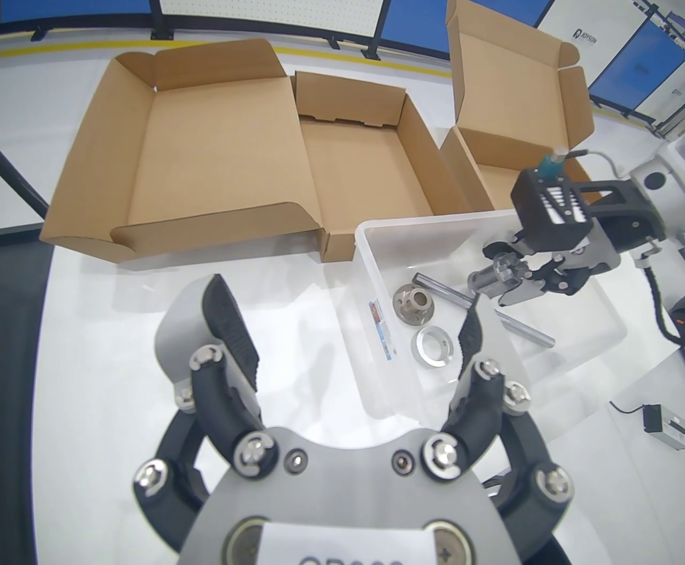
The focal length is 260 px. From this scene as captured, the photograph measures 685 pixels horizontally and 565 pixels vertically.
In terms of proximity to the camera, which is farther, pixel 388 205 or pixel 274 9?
pixel 274 9

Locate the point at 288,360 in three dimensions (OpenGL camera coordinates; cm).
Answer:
(-5.9, -8.4, -27.8)

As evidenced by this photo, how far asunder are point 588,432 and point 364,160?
1.386 meters

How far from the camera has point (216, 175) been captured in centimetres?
30.2

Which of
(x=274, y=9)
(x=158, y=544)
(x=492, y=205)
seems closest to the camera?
(x=158, y=544)

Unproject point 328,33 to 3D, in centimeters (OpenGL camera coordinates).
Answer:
(-10.3, 175.7, -169.7)

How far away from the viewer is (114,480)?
20.4 cm

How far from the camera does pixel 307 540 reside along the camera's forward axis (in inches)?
1.82

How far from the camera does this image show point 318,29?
1.655m

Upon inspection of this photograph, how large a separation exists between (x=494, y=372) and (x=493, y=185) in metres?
0.543

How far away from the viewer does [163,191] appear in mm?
292

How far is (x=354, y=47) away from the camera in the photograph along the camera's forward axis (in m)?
1.832

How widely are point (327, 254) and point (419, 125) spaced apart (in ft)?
0.976

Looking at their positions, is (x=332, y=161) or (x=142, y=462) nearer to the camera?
(x=142, y=462)

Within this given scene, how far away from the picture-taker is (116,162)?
28.2 cm

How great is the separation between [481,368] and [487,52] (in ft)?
2.117

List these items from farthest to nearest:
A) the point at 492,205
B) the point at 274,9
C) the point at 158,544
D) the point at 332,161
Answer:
the point at 274,9 → the point at 332,161 → the point at 492,205 → the point at 158,544

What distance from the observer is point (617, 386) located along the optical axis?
1.204ft

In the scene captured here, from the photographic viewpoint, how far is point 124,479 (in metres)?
0.206

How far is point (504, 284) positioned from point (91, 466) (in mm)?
456

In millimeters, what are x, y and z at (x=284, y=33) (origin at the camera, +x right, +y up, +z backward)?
(-392, 1668, -1610)

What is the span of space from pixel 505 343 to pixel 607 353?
1.592 feet

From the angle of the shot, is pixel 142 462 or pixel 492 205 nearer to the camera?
pixel 142 462
